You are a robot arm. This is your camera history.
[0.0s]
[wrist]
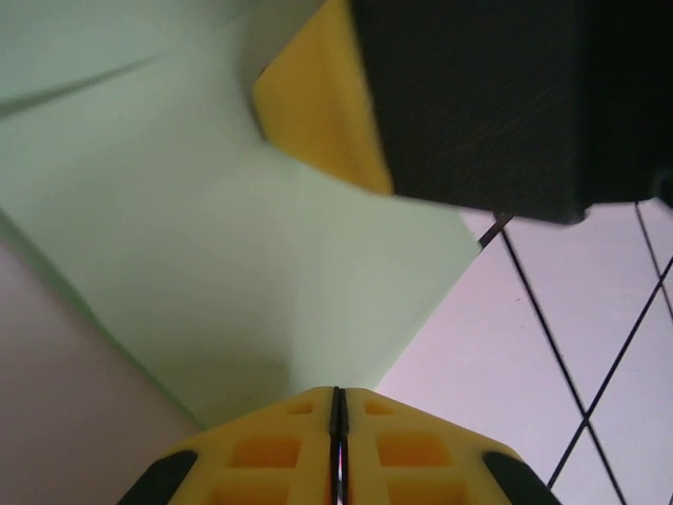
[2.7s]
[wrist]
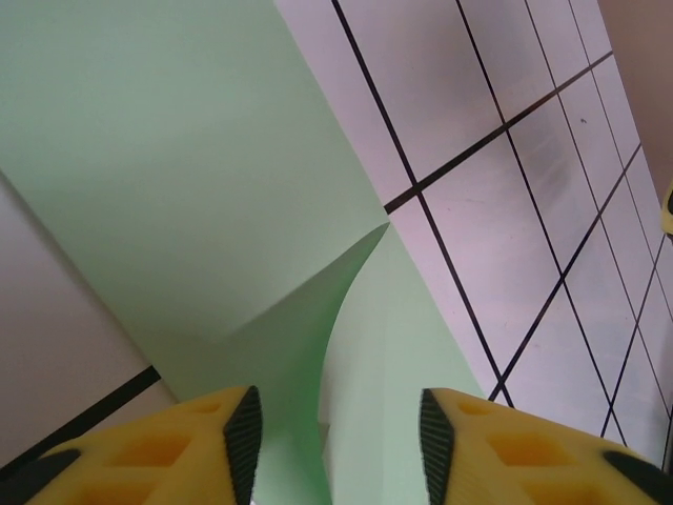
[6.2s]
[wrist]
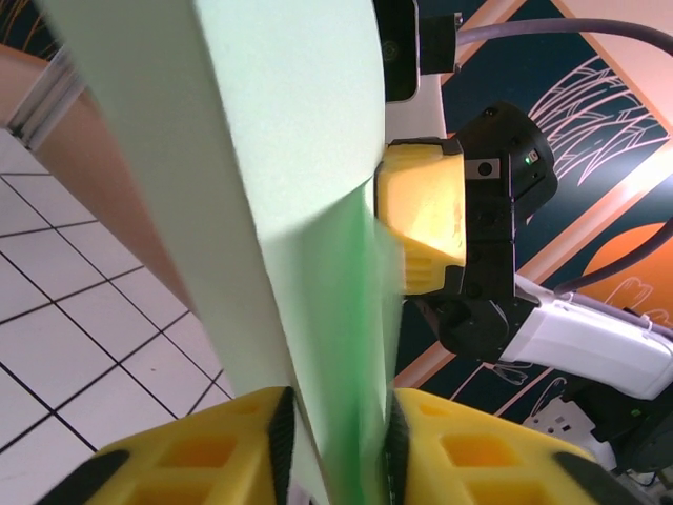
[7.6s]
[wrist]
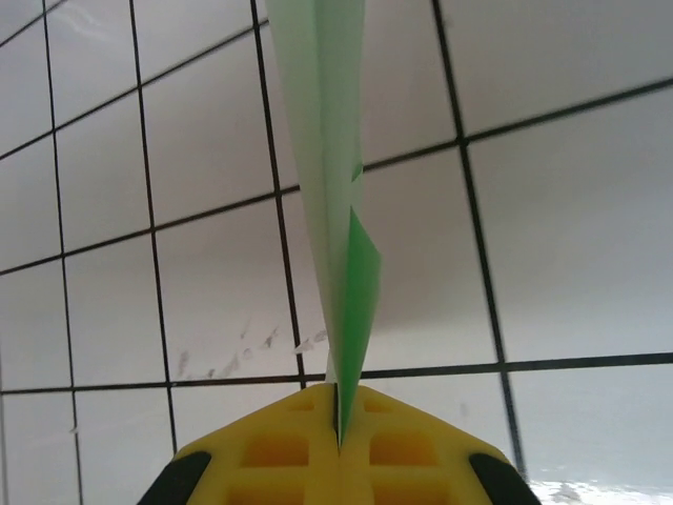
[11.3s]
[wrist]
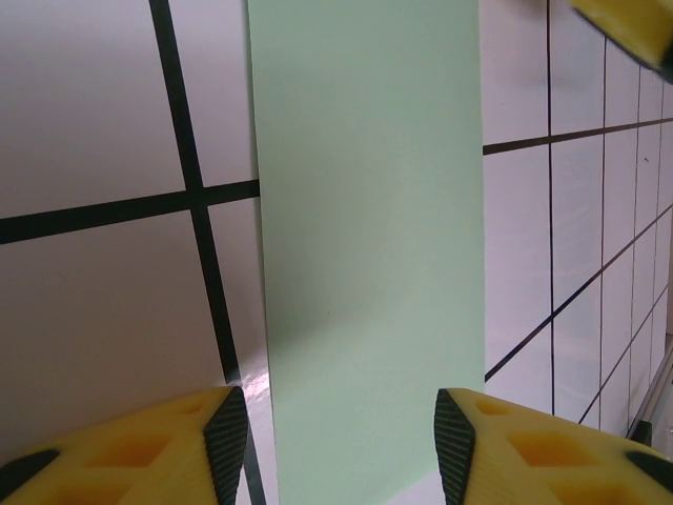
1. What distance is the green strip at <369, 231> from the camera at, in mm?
The camera is 127 mm from the green strip at <369, 231>.
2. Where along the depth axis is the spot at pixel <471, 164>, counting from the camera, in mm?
It's 165 mm away.
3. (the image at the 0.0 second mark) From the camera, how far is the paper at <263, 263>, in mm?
It's about 101 mm away.
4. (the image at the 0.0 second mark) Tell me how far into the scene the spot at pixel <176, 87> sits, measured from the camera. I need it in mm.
The camera is 91 mm from the spot at pixel <176, 87>.
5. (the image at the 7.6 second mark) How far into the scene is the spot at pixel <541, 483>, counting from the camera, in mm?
Somewhere near 168 mm.
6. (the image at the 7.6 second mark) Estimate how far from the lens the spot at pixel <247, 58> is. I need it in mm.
Maybe 241 mm.
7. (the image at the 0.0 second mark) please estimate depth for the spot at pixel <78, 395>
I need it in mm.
I'd estimate 80 mm.
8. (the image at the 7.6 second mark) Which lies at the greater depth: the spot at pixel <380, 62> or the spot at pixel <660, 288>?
It would be the spot at pixel <380, 62>.
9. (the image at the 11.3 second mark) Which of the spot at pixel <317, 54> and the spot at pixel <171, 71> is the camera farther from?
Farther: the spot at pixel <317, 54>
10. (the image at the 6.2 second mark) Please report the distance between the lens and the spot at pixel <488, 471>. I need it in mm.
The depth is 58 mm.
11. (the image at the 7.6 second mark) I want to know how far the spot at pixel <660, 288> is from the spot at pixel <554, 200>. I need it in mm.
Looks like 49 mm.
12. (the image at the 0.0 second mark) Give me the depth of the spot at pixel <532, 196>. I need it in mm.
71 mm.
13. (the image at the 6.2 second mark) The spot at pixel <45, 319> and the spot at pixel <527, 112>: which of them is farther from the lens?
The spot at pixel <527, 112> is further away.
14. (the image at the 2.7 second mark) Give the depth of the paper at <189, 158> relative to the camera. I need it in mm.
It's roughly 112 mm from the lens.
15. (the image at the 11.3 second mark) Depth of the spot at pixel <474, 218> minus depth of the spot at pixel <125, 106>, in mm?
93 mm more distance.
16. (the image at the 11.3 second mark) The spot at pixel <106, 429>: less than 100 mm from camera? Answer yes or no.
yes
